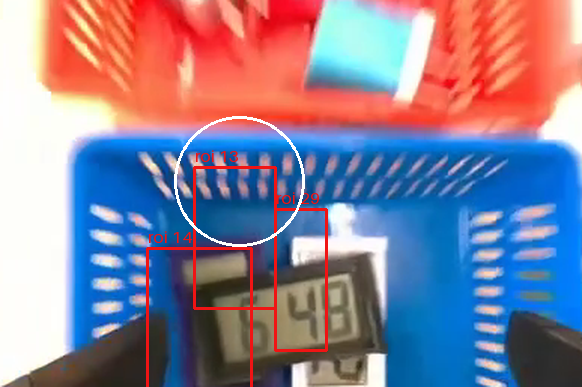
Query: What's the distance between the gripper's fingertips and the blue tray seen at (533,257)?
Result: 9.6 centimetres.
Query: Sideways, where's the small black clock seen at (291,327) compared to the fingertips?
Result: Left by 1.2 centimetres.
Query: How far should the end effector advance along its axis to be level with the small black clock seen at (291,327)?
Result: 5.2 centimetres.
